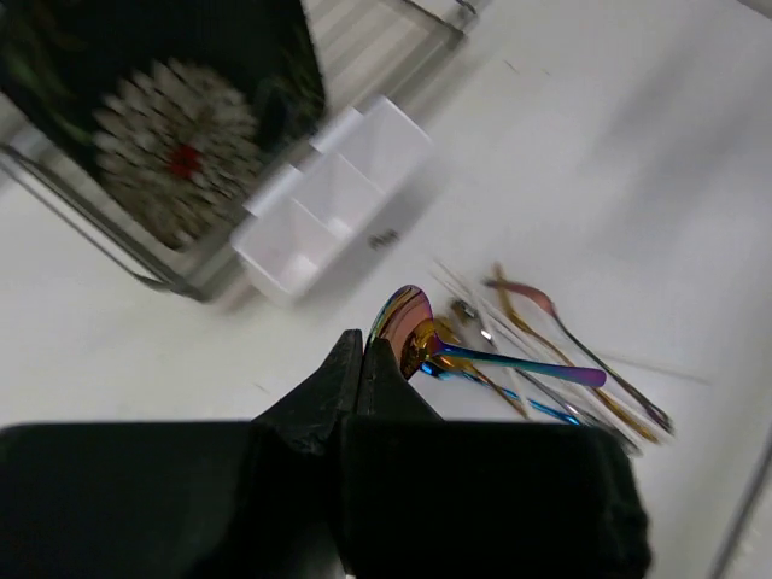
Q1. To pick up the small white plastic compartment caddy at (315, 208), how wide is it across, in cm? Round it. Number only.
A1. 6

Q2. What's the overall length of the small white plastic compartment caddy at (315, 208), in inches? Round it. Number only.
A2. 6

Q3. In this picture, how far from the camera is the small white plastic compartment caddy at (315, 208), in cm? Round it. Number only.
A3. 31

